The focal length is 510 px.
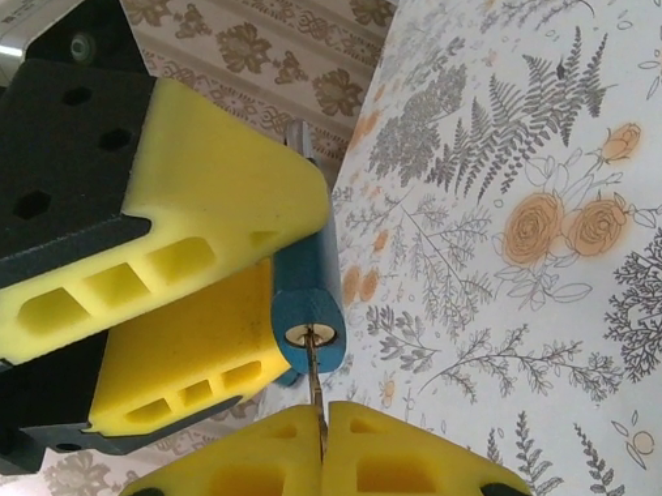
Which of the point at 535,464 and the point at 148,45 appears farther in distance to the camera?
the point at 148,45

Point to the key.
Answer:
(314, 381)

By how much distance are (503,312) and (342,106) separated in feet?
1.63

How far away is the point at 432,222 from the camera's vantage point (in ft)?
1.18

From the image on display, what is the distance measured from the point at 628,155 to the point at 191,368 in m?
0.20

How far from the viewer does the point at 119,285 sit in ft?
0.29

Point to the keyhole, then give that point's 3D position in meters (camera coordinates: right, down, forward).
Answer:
(308, 336), at (-0.005, 0.018, 0.105)

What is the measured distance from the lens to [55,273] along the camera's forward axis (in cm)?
7.7

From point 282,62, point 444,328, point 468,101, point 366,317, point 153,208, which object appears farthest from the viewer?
point 282,62

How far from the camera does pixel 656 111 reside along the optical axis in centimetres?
21.7

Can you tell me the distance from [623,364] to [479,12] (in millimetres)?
317

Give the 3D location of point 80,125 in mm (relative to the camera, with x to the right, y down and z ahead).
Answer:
(-45, -22, 88)

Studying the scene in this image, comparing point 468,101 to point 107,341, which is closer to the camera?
point 107,341

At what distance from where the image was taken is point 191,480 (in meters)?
0.07

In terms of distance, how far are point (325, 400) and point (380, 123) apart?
0.28 metres

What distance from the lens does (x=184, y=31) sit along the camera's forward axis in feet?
2.06

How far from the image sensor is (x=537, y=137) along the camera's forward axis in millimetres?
285

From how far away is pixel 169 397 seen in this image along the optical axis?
12.0cm

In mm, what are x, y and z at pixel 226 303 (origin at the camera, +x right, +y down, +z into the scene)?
(-26, 14, 128)
